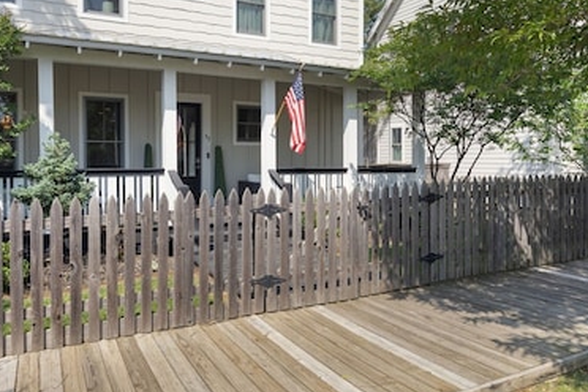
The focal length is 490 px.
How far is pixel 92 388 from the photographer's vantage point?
340 cm

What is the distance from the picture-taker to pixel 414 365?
3.93 meters

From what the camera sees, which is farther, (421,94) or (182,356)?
(421,94)

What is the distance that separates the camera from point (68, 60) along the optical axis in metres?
7.95

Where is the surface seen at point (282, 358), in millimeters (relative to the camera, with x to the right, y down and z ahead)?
(-104, 1268, 4013)

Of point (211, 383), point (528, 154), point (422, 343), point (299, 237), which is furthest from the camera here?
point (528, 154)

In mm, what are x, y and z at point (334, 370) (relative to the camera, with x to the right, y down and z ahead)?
(290, 1288, 3813)

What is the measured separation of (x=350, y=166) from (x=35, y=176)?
20.7ft

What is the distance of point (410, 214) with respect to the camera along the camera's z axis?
602 centimetres

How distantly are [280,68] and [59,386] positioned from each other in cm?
745

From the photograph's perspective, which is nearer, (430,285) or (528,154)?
(430,285)

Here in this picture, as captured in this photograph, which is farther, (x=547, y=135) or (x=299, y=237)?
(x=547, y=135)

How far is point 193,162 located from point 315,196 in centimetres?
639

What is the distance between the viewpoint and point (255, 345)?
4.25m

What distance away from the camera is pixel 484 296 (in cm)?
587

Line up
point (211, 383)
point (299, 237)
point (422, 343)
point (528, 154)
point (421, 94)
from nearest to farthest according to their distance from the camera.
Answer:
point (211, 383), point (422, 343), point (299, 237), point (421, 94), point (528, 154)

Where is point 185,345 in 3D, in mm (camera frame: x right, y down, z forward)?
(-917, 1242, 4206)

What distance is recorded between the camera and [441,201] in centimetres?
634

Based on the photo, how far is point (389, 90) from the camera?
8880 mm

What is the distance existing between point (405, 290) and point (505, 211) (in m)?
2.04

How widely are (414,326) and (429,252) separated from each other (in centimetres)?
162

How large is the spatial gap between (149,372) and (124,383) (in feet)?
0.74

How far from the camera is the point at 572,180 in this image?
7771 mm
